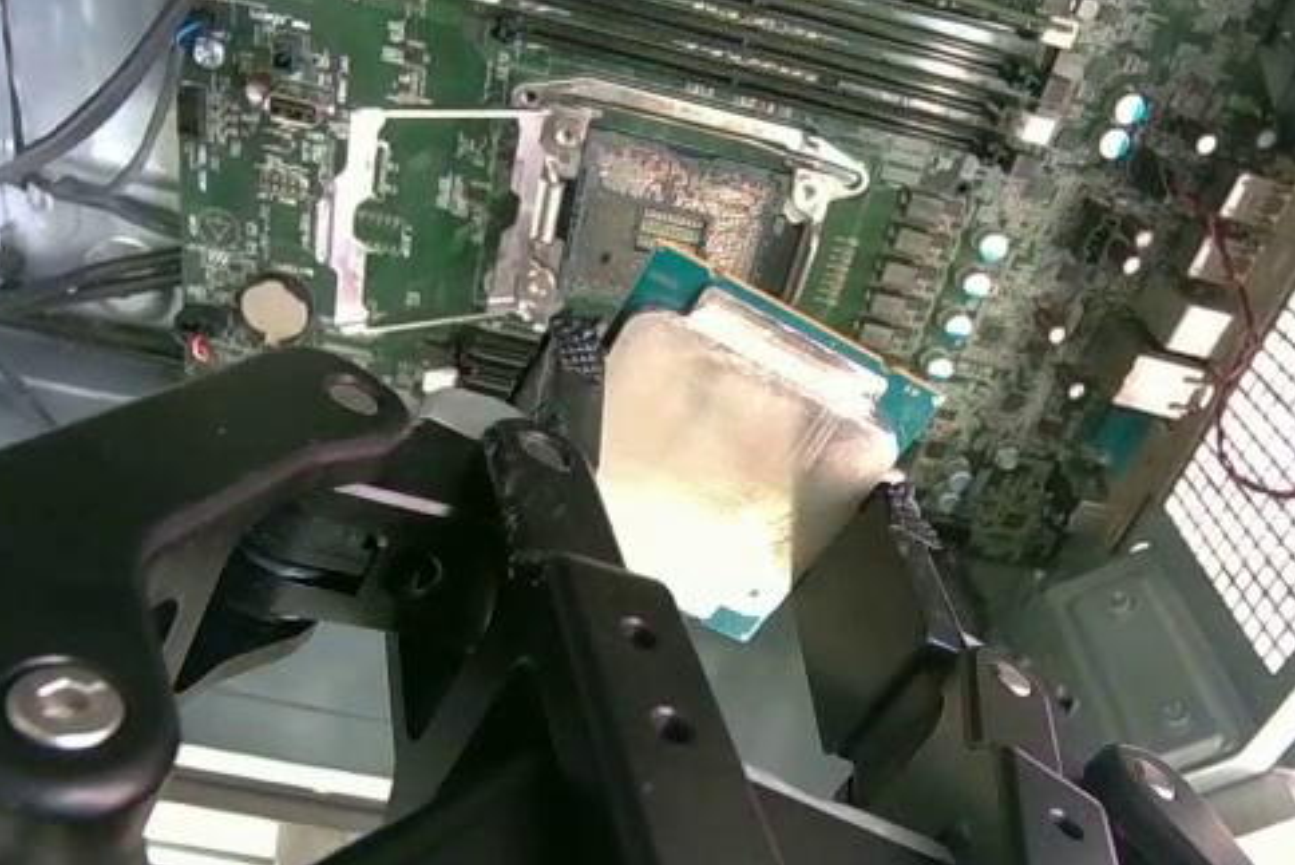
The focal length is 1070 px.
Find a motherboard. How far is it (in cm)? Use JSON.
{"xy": [932, 111], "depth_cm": 29.0}
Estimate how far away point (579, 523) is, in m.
0.101
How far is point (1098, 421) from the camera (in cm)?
34.5
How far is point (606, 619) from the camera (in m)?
0.086
